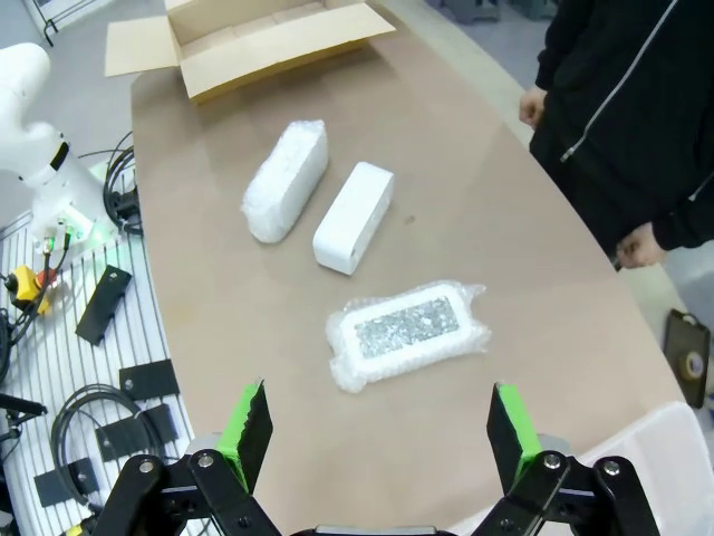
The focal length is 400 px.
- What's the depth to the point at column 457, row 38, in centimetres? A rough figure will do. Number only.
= 208
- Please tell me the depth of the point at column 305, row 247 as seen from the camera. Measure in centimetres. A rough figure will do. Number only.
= 53
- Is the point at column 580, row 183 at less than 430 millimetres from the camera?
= No.
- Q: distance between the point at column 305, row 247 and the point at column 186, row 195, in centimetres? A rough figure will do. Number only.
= 21
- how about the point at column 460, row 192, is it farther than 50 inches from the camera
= No.
